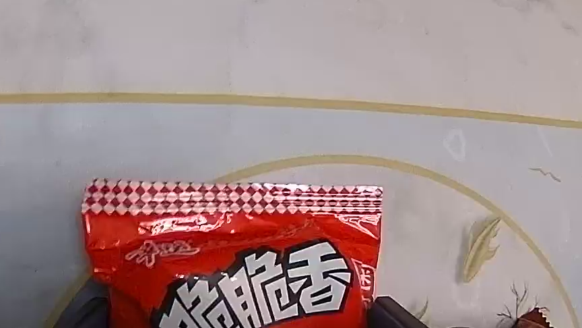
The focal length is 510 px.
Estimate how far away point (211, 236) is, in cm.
14.3
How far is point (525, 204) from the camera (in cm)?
20.0
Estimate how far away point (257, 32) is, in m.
0.20
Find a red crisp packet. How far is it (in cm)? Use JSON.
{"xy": [242, 291], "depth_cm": 13.6}
